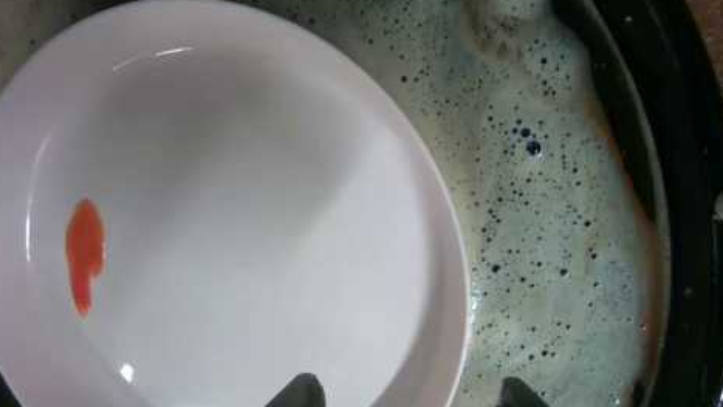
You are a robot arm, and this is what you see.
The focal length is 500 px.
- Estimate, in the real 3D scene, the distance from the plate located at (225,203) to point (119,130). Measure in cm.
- 5.0 cm
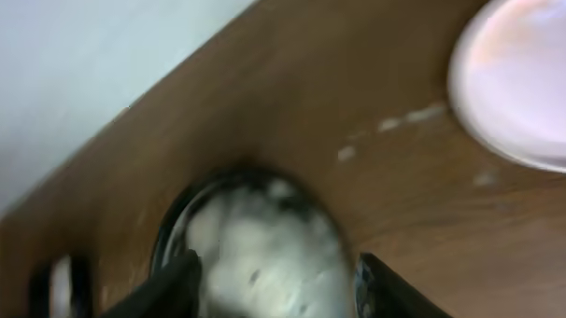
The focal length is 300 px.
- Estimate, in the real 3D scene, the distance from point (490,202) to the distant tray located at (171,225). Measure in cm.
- 44.8 cm
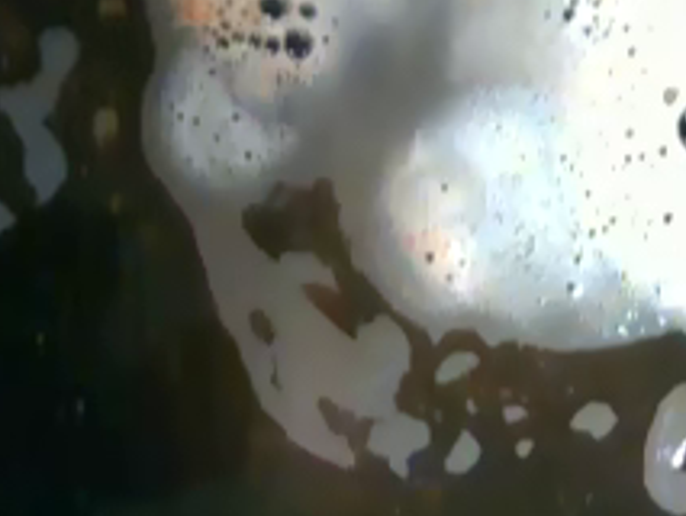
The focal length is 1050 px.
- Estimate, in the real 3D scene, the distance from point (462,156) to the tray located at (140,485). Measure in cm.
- 10.7 cm
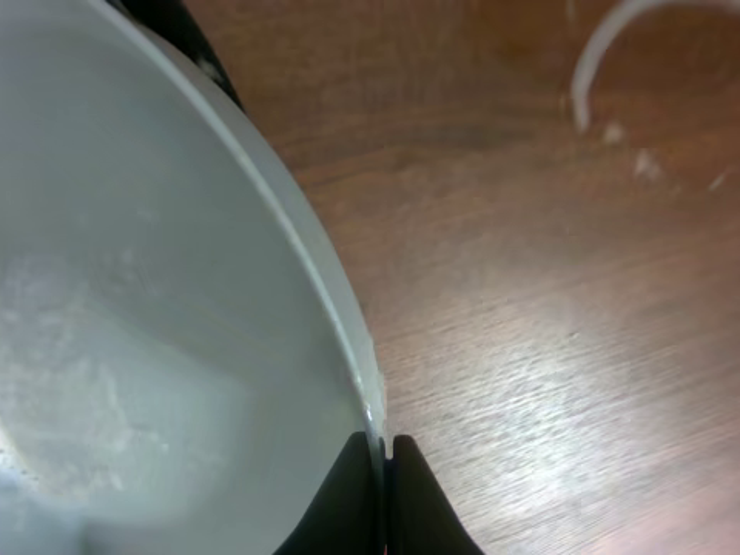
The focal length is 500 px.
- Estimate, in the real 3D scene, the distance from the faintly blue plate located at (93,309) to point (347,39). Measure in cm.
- 14.6 cm
